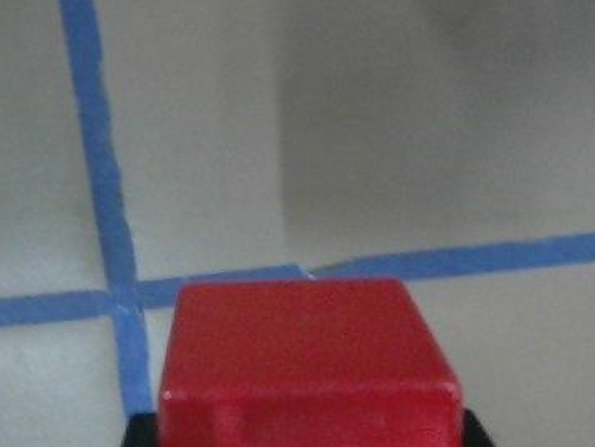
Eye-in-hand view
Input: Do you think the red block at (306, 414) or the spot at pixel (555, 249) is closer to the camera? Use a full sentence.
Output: The red block at (306, 414) and the spot at pixel (555, 249) differ in depth, and the closer of them is the red block at (306, 414).
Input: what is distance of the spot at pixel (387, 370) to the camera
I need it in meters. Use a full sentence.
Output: The spot at pixel (387, 370) has a depth from the camera of 0.129 meters.
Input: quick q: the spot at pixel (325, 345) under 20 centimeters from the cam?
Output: yes
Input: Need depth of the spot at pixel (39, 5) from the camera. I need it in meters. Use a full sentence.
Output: The camera sees the spot at pixel (39, 5) at a depth of 0.206 meters.
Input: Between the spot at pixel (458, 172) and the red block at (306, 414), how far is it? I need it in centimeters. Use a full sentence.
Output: The red block at (306, 414) and the spot at pixel (458, 172) sit about 12.2 centimeters from each other.
